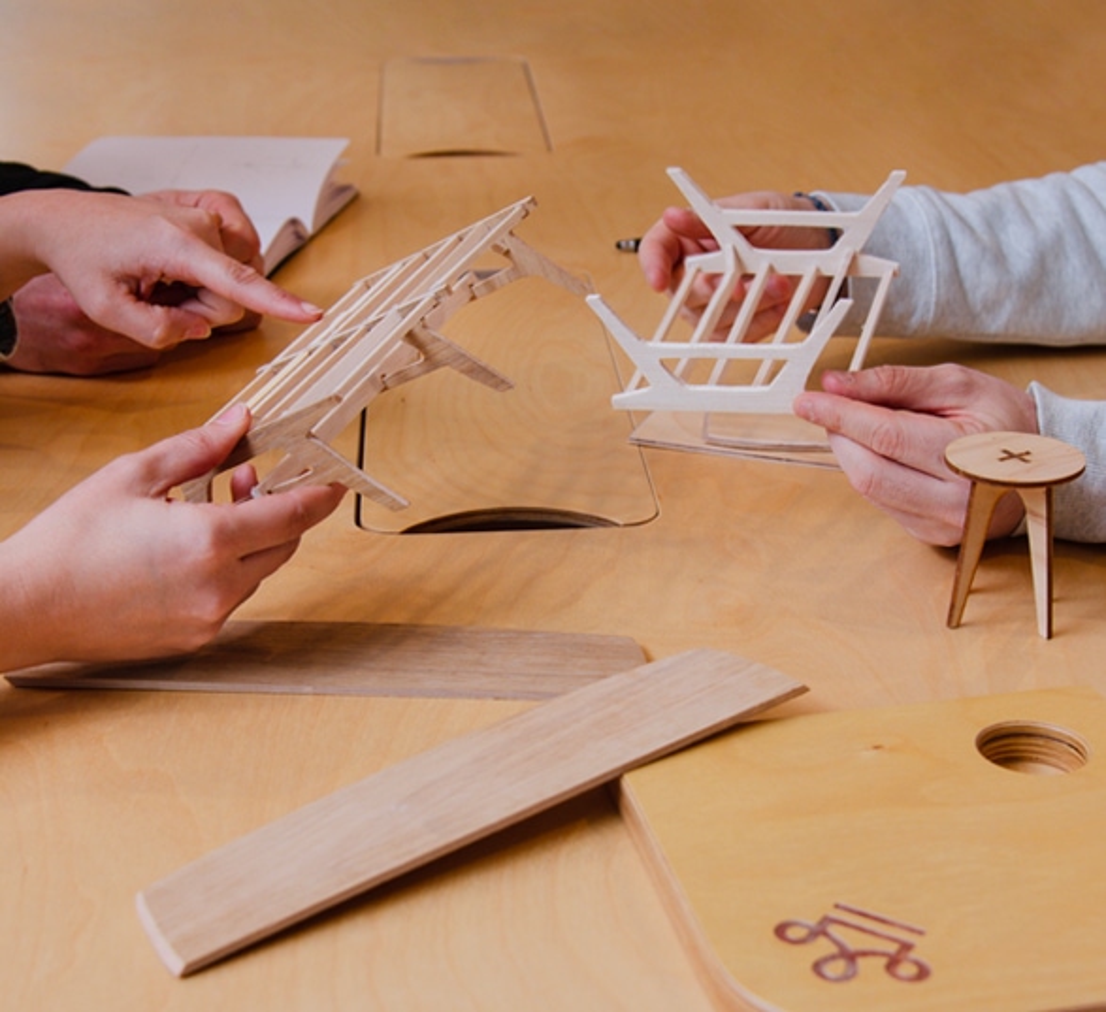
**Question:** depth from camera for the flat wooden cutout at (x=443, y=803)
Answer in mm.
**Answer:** 1021 mm, roughly.

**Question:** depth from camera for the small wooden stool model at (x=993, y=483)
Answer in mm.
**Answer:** 1130 mm, roughly.

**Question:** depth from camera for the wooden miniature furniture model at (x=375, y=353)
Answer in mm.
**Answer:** 1159 mm, roughly.

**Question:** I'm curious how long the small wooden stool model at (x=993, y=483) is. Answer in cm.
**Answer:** Roughly 10.5 cm.

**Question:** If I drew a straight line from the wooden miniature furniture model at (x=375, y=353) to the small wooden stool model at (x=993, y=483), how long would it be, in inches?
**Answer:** Roughly 12.6 in in a straight line.

